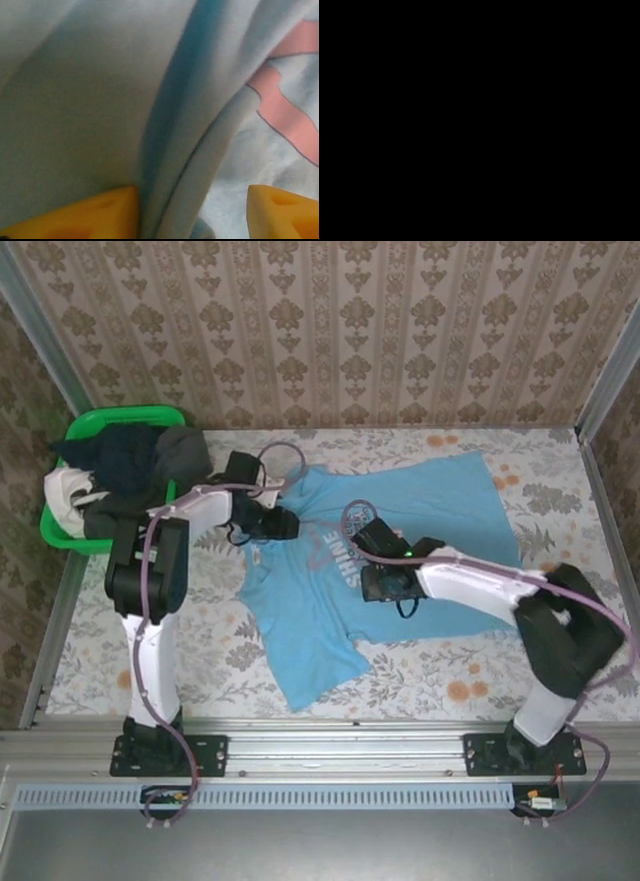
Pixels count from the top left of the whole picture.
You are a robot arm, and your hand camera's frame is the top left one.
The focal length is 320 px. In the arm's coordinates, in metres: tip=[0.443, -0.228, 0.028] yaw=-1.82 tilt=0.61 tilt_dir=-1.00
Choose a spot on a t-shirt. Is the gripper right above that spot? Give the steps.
T-shirt: pixel (72, 51)
Going straight down, the gripper lands at: (193, 199)
Gap right in the picture: about -0.032 m
Gap up in the picture: about 0.044 m
Picture right, in the arm's axes = (cos(yaw), sin(yaw)) = (cos(-1.82), sin(-1.82)) = (-0.247, -0.969)
Picture up, in the arm's axes = (-sin(yaw), cos(yaw)) = (0.969, -0.247)
Move = gap right * picture right + gap up * picture up = -0.032 * (-0.247, -0.969) + 0.044 * (0.969, -0.247) = (0.051, 0.020) m
Goal = tip + move = (0.443, -0.228) + (0.051, 0.020) = (0.494, -0.208) m
Distance to move = sqrt(0.051^2 + 0.020^2) = 0.055 m
Lined up (within 0.02 m)? 0.055 >= 0.02, so no
